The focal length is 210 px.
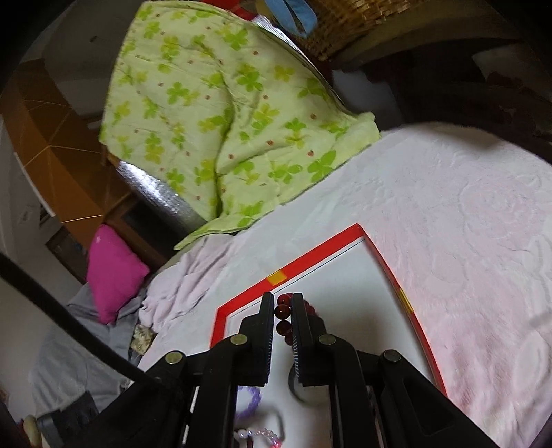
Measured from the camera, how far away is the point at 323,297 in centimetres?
24.5

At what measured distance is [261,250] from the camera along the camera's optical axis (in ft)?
1.493

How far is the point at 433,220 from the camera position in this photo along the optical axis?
8.26 inches

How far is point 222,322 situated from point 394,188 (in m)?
0.357

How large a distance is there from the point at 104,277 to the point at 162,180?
0.510 m

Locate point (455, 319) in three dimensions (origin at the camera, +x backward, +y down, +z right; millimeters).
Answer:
(-131, 68, 156)

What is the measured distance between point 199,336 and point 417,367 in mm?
397

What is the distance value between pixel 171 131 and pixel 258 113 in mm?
359

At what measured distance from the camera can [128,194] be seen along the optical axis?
877 mm

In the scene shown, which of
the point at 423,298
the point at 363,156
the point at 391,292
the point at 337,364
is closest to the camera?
the point at 337,364

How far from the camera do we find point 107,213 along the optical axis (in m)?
0.731

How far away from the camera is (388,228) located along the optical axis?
0.842 feet

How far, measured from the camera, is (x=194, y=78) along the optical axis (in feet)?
1.864

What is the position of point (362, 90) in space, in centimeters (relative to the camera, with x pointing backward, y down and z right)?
(-64.6, -61.7, 33.2)

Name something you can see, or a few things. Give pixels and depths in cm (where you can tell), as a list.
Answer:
- pale pink bed cover (466, 224)
- magenta pillow (114, 272): 68.2 cm
- dark red bead bracelet (284, 309)

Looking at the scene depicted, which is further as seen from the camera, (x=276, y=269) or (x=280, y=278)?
(x=276, y=269)

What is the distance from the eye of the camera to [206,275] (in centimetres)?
54.6

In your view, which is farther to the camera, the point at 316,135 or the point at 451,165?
the point at 316,135
